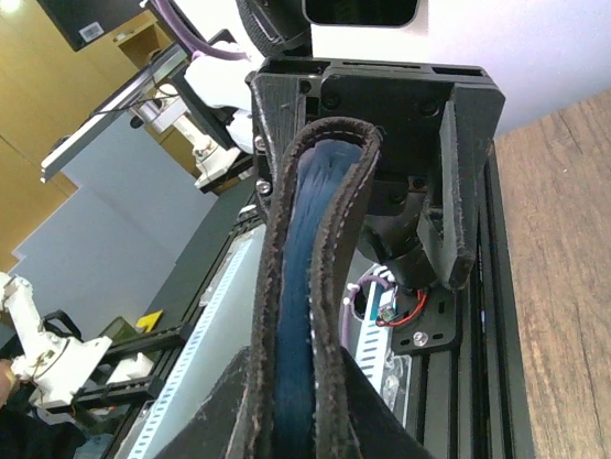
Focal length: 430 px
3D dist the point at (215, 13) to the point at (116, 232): 306.6 cm
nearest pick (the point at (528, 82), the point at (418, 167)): The point at (418, 167)
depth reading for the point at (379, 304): 51.8 cm
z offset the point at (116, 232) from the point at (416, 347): 295.6 cm
